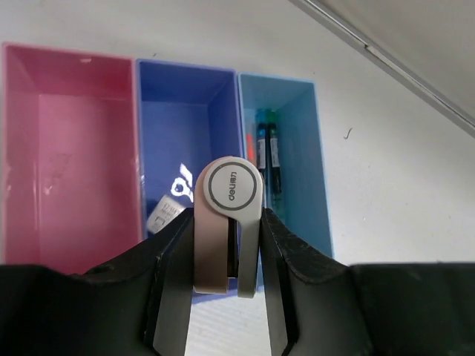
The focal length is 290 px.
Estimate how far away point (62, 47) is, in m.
0.245
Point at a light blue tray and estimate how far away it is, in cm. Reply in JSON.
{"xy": [297, 133], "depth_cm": 27.3}
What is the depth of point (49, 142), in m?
0.228
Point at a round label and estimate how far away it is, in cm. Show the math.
Position in the image: (231, 185)
Edge pixels: (208, 186), (256, 186)
Size in the image = 256 − 208 = 48 px
Real size ≈ 2.1 cm
Distance = focal length × real size / size in the image = 290 × 2.1 / 48 = 12.7 cm
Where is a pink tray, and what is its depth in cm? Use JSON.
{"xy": [67, 148], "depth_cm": 23.2}
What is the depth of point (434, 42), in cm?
38.0
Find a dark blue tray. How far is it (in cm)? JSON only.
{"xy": [185, 111], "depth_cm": 27.3}
